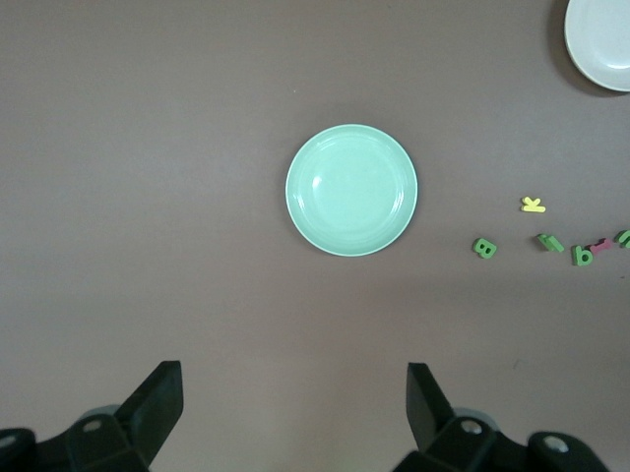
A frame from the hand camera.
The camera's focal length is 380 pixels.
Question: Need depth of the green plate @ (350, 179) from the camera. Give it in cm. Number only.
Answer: 59.7

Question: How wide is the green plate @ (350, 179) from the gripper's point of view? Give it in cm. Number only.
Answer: 19.9

